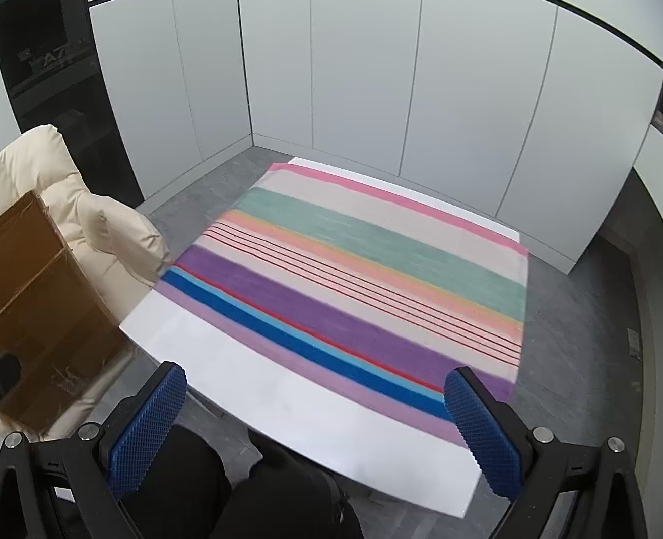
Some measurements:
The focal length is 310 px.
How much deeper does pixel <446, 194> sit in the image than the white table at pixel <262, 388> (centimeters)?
92.2 cm.
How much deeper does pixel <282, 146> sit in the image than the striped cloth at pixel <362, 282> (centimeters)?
114.0 cm.
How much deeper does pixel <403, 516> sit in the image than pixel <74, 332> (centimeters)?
28.6 cm.
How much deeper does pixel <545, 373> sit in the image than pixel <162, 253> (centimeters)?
35.4 cm.
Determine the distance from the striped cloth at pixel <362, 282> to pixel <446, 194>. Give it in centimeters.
99.4 cm.
